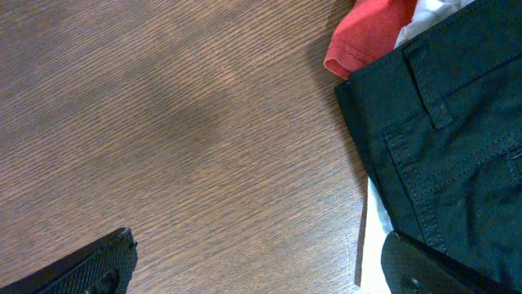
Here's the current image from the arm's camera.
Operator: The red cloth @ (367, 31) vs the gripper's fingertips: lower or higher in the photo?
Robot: higher
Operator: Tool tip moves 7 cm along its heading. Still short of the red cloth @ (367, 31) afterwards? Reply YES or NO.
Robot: YES
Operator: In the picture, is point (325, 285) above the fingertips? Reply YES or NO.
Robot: NO
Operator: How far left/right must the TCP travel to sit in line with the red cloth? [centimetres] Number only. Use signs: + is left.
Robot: -7.3
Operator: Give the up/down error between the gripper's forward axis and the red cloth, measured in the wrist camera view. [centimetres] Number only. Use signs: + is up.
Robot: +6.8
